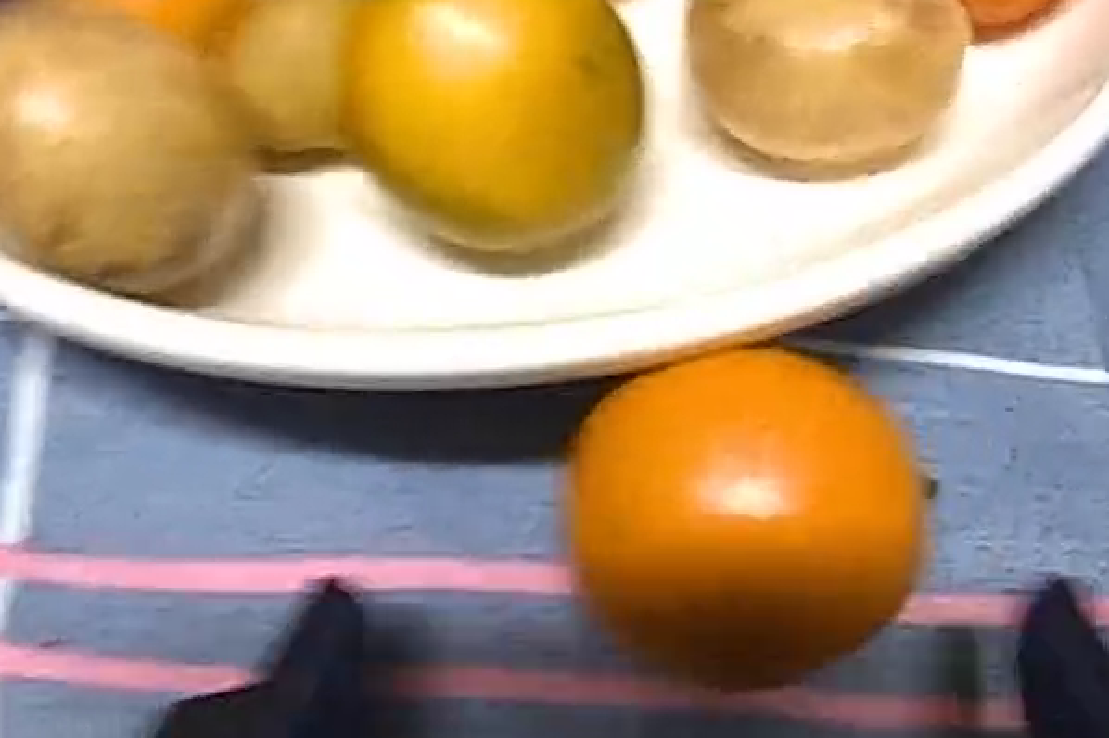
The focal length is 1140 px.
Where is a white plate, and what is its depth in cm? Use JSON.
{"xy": [714, 253], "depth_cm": 15.9}
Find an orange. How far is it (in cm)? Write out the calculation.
Pixel: (746, 505)
Endpoints: (573, 575), (915, 461)
Apparent span = sqrt((915 - 573)^2 + (575 - 461)^2) = 360 px
True span: about 3.8 cm
Distance = focal length * true span / apparent span = 1140 * 3.8 / 360 = 12.0 cm
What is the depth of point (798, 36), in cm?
15.0
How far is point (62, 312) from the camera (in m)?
0.112
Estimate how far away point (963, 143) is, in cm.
16.5
